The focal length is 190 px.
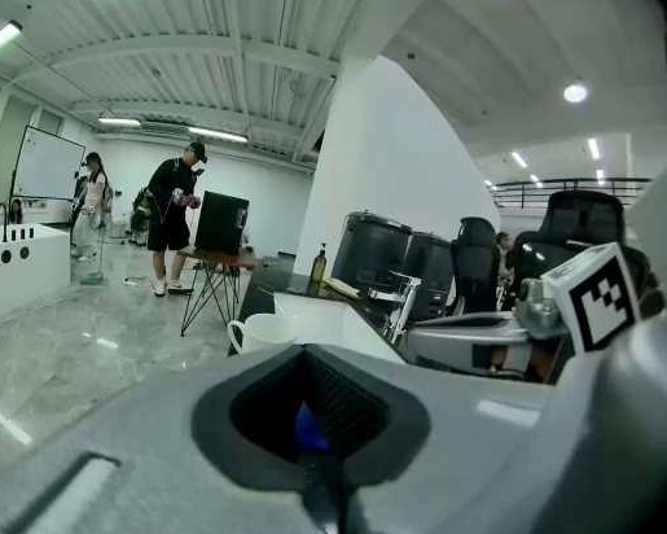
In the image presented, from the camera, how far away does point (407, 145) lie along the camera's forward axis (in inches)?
104.95

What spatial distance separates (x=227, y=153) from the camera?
387.4 cm

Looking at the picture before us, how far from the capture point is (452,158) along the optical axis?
9.941 ft

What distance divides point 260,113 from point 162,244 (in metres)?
2.877

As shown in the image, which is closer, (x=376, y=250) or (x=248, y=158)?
(x=376, y=250)

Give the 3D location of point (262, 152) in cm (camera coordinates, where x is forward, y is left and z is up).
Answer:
(418.5, 172.3, 287.6)

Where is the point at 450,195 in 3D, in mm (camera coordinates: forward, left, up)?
(3110, -2070, 1215)

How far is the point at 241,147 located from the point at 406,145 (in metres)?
3.819

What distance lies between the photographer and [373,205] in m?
2.699

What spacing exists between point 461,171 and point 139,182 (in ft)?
23.471

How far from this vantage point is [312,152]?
12.228 ft

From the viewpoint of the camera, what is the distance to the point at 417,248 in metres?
2.129

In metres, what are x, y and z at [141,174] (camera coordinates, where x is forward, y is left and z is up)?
(3.108, 4.634, 2.242)

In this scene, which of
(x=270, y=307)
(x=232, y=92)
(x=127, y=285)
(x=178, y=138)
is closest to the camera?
(x=270, y=307)

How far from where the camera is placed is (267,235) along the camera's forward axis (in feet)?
15.553

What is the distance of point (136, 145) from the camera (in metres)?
2.839

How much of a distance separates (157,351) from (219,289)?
147.1cm

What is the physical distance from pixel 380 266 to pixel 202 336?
1.719m

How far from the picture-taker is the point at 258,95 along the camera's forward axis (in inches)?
87.99

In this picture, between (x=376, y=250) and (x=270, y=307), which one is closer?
(x=270, y=307)

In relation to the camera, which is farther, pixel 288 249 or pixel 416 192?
pixel 288 249

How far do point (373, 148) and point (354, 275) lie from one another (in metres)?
1.983

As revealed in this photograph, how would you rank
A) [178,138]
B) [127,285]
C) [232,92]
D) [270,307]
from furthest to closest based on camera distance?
[178,138] → [232,92] → [127,285] → [270,307]
